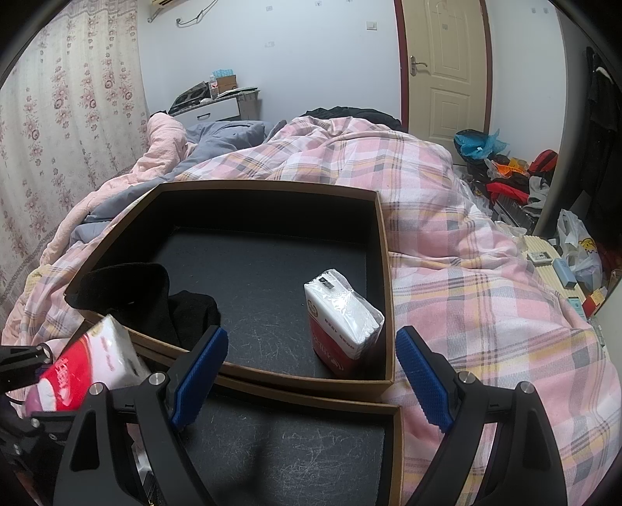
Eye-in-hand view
### Check if point (233, 423) is closer to camera than the black sock at pixel (128, 288). Return JSON.
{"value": true}

### Between point (508, 318) and point (250, 69), what's closest to the camera? Return JSON.
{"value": "point (508, 318)"}

### depth of the pink plaid quilt at pixel (486, 292)
Measure in mm. Return JSON.
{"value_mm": 155}

### What is the depth value of point (307, 139)? Measure in mm. Return JSON.
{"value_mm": 445}

### Which one is less deep in the scene, point (474, 210) or point (165, 254)? Return JSON.
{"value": "point (474, 210)"}

### Is the separation between point (293, 278) and the camera under 700 mm? Return JSON.
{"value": true}

